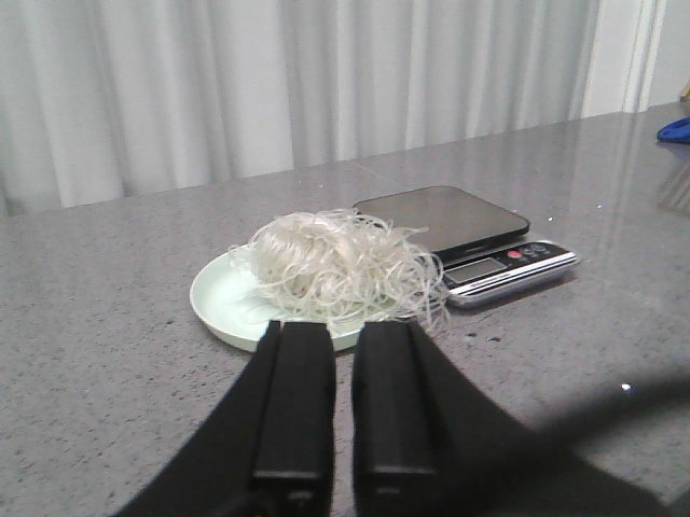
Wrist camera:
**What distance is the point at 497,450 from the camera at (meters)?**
0.071m

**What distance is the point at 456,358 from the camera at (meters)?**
0.381m

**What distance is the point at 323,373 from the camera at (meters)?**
0.094m

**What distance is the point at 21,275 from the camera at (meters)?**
0.527m

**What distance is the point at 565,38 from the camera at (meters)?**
1.016m

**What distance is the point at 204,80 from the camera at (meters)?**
0.748m

